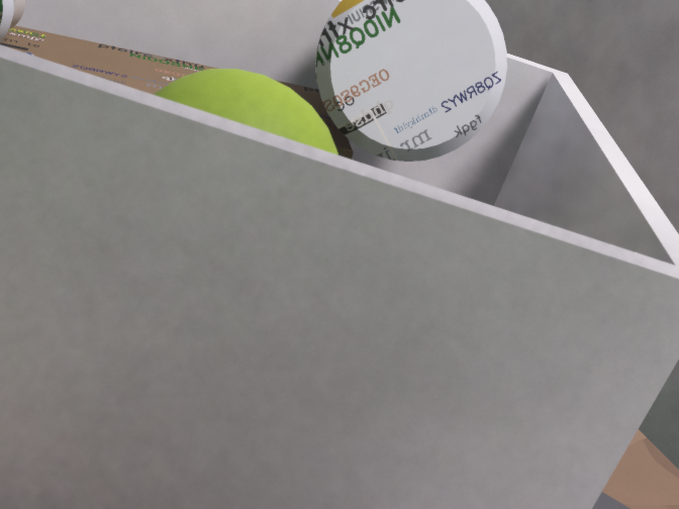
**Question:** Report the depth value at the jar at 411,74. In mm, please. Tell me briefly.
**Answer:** Its depth is about 408 mm.

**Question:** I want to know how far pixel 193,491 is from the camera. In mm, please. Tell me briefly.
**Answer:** Around 338 mm.

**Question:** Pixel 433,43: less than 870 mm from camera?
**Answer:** Yep

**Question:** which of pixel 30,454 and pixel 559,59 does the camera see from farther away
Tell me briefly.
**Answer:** Pixel 559,59 sits farther back.

